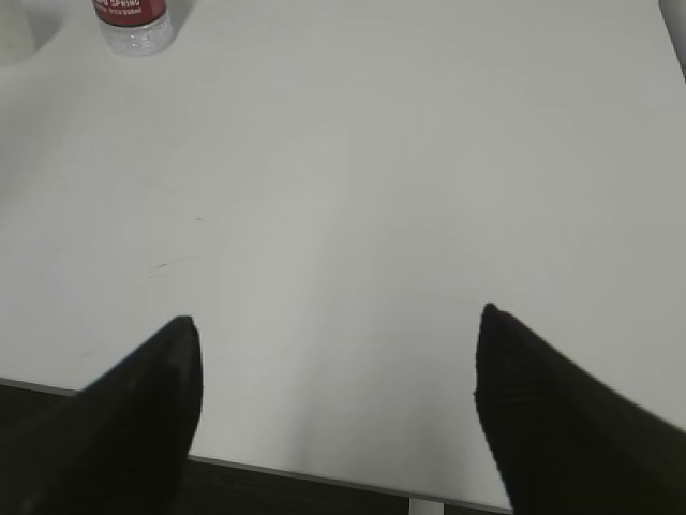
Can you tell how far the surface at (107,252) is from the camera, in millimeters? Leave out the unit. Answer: 373
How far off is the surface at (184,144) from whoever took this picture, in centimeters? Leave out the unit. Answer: 43.6
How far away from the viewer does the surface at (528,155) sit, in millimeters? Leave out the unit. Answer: 460
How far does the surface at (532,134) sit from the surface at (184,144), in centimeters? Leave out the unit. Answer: 30.4
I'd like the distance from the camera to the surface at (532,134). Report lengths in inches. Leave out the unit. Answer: 18.7
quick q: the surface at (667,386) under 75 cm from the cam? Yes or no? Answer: Yes.
